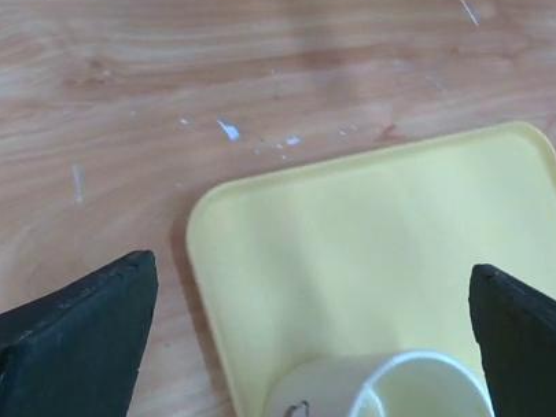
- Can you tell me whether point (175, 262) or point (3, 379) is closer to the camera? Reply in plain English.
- Pretty sure it's point (3, 379).
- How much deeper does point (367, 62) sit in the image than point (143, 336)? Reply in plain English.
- Just about 0.246 m.
